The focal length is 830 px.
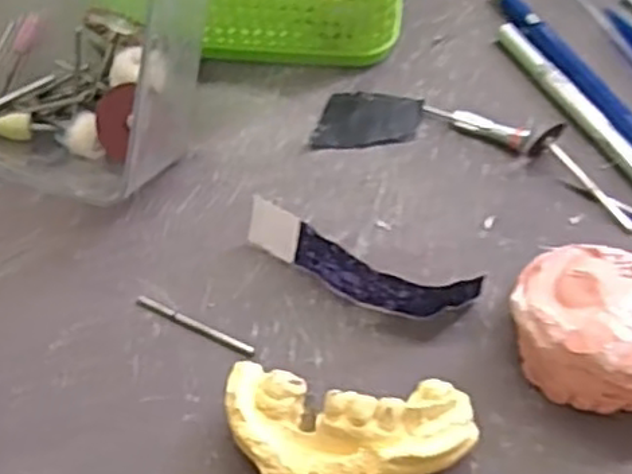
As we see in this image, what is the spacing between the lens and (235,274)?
28.3 cm

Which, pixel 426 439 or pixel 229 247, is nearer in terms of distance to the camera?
pixel 426 439

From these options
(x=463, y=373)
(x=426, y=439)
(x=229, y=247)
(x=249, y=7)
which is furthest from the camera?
(x=249, y=7)

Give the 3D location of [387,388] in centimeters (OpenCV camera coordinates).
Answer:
(2.2, 4.6, 25.5)

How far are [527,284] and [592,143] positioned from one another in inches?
3.60

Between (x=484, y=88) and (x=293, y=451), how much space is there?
18.1cm

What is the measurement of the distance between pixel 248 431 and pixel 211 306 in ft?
0.190

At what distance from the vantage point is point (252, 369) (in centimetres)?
23.9

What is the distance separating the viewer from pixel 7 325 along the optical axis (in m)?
0.270

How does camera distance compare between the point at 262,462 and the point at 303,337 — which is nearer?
the point at 262,462

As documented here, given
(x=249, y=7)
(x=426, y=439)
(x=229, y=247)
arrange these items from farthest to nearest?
(x=249, y=7) → (x=229, y=247) → (x=426, y=439)

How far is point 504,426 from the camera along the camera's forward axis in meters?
0.249

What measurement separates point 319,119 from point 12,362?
0.479 feet

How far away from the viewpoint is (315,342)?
10.45 inches

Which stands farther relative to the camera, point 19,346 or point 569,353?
point 19,346

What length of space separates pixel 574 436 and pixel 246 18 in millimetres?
198

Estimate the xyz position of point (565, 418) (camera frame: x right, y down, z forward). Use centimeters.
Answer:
(7.4, 5.4, 25.1)

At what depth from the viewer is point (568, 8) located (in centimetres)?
36.8

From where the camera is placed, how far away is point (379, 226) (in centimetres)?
29.5

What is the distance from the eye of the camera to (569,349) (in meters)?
0.235

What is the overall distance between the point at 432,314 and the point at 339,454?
2.74 inches

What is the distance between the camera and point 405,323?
0.271 meters

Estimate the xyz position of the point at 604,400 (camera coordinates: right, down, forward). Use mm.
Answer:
(84, 48, 245)
